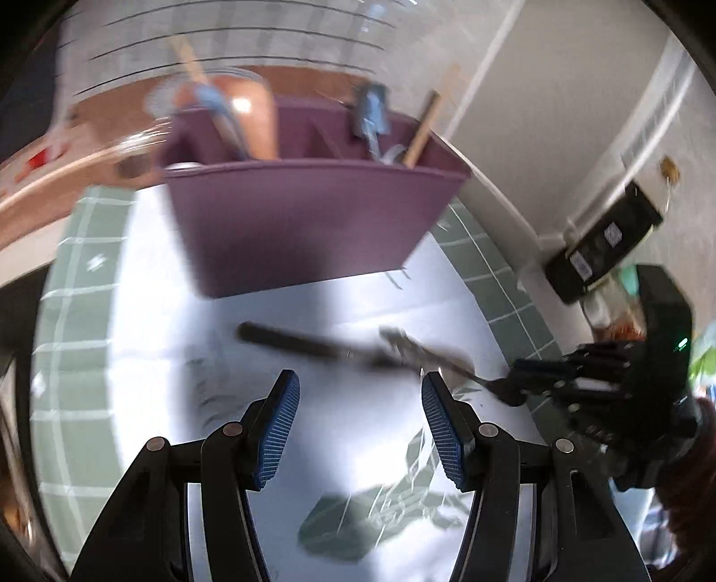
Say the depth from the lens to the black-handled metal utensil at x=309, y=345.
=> about 17.5 centimetres
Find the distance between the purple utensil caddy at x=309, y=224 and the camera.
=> about 14.8 centimetres
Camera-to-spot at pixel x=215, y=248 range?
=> about 13.3 centimetres
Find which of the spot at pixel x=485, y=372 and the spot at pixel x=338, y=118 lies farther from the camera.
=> the spot at pixel x=485, y=372
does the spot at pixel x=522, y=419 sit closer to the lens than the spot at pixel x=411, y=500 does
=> no
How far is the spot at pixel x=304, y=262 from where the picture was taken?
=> about 17.7 centimetres
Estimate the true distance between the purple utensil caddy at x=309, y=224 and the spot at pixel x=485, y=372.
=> about 17.5 centimetres
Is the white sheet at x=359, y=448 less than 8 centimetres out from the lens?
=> no
